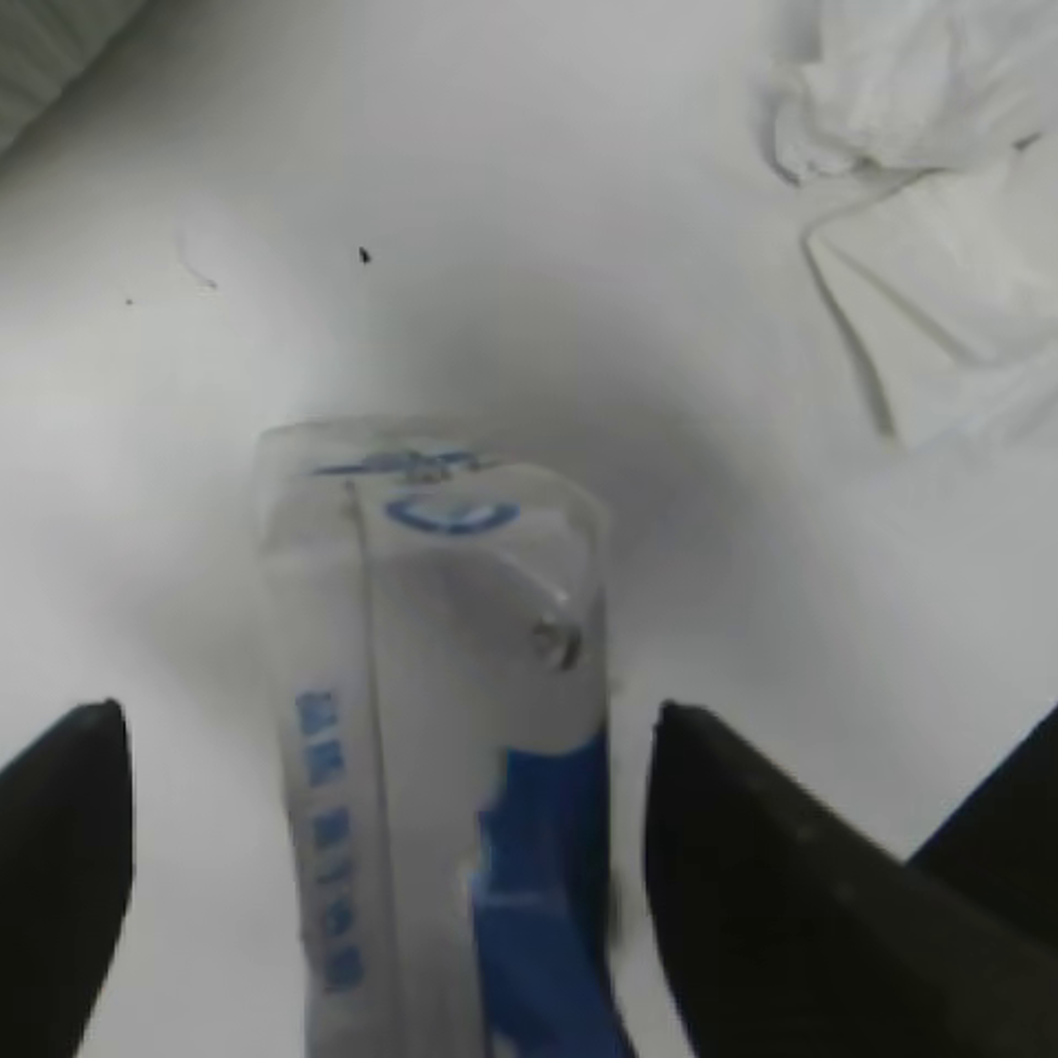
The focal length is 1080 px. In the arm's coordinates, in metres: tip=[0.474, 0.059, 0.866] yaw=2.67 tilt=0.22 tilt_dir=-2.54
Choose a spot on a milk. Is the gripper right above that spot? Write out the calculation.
Milk: at (433, 728)
Going straight down, the gripper lands at: (392, 790)
Offset right in the image ≈ 0.002 m
Offset up in the image ≈ 0.011 m
Image right, in the arm's axes = (cos(yaw), sin(yaw)) = (cos(2.67), sin(2.67)) = (-0.891, 0.454)
Image up, in the arm's axes = (-sin(yaw), cos(yaw)) = (-0.454, -0.891)
Move = offset right · image right + offset up · image up = 0.002 · (-0.891, 0.454) + 0.011 · (-0.454, -0.891) = (-0.007, -0.009) m
Target = tip + move = (0.474, 0.059) + (-0.007, -0.009) = (0.467, 0.050) m
Length of the move = √((-0.007)² + (-0.009)²) = 0.011 m
Lined up (within 0.02 m)? 0.011 < 0.02, so yes
